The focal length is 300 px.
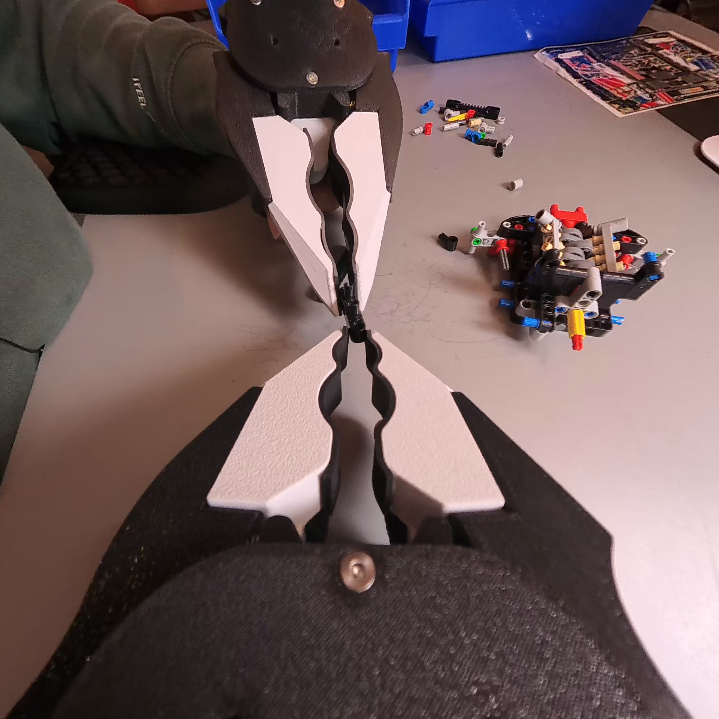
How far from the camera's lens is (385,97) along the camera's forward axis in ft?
0.519

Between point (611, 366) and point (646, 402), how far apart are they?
0.081 feet

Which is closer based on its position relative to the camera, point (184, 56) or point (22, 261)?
point (22, 261)

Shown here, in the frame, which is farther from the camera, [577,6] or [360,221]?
[577,6]

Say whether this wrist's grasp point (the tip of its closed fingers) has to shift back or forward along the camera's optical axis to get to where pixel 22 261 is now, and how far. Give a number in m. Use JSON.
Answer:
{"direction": "forward", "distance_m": 0.039}

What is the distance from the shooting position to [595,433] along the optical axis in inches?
6.26

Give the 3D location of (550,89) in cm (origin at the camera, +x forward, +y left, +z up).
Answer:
(33.8, -21.4, 30.2)

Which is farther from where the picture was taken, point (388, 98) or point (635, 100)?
point (635, 100)

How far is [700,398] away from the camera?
0.543 feet

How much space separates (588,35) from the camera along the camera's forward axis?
1.254ft

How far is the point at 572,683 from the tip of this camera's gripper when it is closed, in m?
0.130

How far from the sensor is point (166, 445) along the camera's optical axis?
0.165 m

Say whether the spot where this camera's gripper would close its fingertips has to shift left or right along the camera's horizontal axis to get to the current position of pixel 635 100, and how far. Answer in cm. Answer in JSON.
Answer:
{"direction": "right", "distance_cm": 29.1}

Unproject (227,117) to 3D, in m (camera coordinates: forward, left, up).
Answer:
(0.144, 0.063, 0.116)

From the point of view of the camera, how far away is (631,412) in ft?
0.536

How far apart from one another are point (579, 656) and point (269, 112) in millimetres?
207

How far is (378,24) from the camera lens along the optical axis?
0.320 m

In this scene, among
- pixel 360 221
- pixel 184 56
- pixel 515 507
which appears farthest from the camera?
pixel 184 56

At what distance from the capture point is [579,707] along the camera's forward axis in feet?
0.122

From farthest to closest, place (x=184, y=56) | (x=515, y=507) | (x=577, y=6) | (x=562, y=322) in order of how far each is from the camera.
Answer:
(x=577, y=6) > (x=184, y=56) > (x=562, y=322) > (x=515, y=507)

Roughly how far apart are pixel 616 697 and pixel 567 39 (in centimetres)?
61.3

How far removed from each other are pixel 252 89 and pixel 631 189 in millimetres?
298

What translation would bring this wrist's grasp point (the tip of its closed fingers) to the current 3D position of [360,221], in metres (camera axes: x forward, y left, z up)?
(0.004, 0.000, 0.057)

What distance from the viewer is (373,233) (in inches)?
6.23

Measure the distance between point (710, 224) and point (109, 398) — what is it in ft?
1.428

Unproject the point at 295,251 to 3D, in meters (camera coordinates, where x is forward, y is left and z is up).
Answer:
(0.157, 0.033, 0.056)

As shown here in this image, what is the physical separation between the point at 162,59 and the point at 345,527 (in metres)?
0.351
